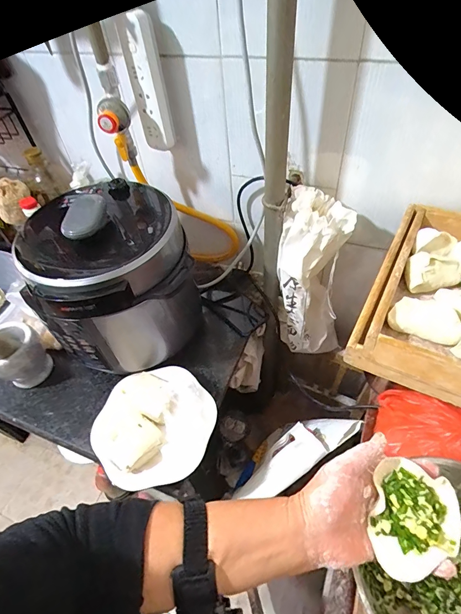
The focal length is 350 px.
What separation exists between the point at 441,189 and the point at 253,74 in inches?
14.82

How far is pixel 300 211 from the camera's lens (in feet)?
1.860

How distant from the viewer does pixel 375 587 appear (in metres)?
0.404

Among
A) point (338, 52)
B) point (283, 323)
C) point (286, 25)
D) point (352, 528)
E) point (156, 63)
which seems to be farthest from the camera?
point (283, 323)

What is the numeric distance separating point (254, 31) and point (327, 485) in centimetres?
53.8

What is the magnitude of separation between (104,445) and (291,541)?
37.1cm

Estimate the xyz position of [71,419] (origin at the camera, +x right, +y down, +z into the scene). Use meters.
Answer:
(-0.289, 0.206, 0.635)

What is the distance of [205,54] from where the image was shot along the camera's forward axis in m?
0.539

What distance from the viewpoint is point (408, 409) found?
19.14 inches

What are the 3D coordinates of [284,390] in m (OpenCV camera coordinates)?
(0.164, 0.253, 1.051)

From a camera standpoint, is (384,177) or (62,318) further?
(384,177)

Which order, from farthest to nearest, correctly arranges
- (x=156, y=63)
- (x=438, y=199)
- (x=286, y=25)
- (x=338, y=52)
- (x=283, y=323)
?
(x=283, y=323)
(x=438, y=199)
(x=156, y=63)
(x=338, y=52)
(x=286, y=25)

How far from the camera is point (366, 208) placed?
2.037 ft

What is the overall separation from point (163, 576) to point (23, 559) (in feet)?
0.351

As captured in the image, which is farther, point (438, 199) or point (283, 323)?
point (283, 323)

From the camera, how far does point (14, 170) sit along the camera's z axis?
0.857m

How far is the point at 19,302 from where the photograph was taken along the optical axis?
2.175ft

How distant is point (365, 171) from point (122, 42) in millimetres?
418

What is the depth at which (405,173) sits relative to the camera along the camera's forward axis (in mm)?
589

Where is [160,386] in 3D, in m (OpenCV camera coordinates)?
(-0.117, 0.133, 0.583)

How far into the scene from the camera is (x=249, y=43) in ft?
1.474

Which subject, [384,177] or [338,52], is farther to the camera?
[384,177]

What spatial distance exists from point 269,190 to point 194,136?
0.207 m
